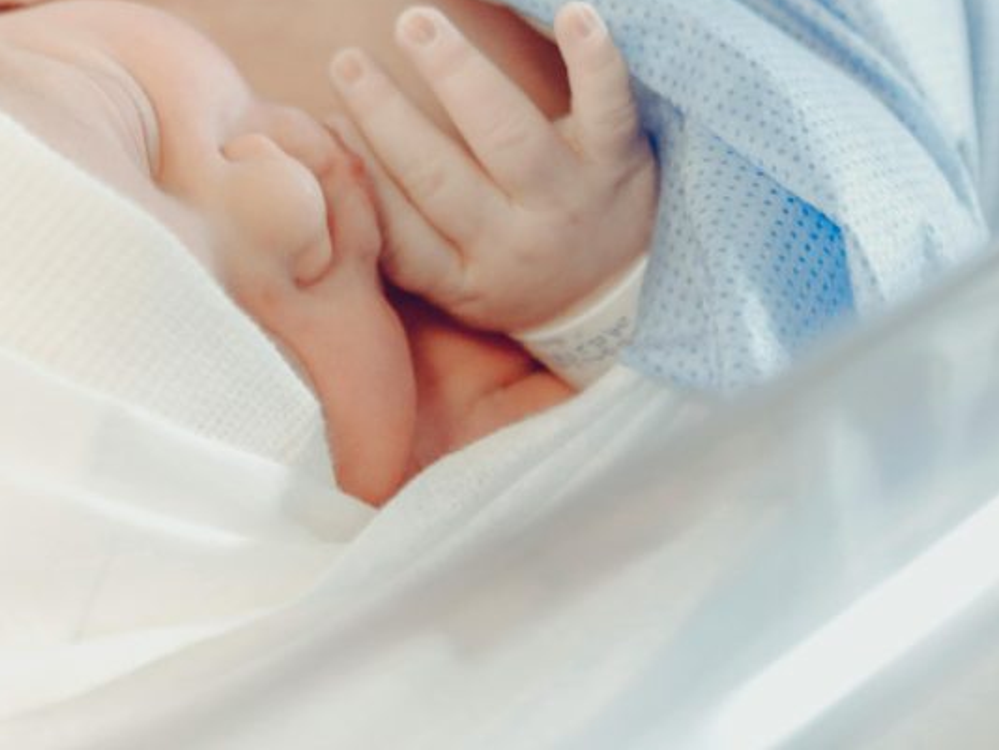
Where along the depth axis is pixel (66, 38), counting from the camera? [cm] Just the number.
54
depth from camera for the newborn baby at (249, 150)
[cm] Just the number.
53
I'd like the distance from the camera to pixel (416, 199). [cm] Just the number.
56
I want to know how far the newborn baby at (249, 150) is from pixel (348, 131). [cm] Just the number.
4
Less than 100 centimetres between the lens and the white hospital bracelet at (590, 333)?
yes
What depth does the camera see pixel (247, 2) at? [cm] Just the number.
58
